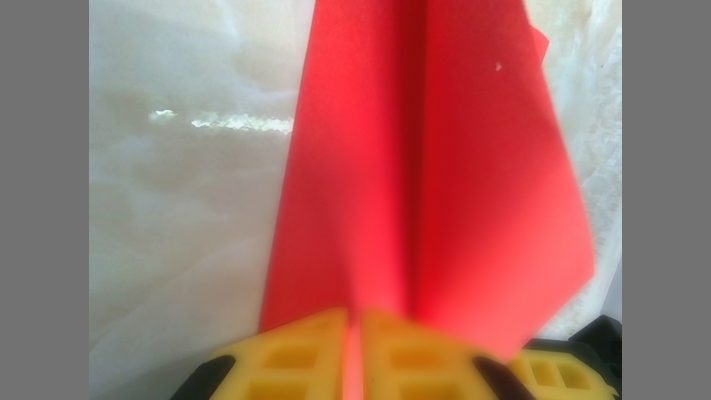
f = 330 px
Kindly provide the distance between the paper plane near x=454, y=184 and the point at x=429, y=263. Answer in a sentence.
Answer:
They're about 28 millimeters apart.
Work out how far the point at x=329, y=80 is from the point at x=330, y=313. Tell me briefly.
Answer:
56 millimeters or so.
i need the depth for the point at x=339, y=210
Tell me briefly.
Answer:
Somewhere near 81 millimeters.
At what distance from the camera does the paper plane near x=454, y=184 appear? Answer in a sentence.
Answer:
It's about 96 millimeters away.
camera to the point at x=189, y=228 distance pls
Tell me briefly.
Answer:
Maybe 58 millimeters.
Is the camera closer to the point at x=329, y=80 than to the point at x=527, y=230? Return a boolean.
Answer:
true
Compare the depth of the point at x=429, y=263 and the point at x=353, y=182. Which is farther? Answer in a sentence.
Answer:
My answer is the point at x=429, y=263.
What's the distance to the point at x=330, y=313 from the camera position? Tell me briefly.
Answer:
Looks like 84 millimeters.
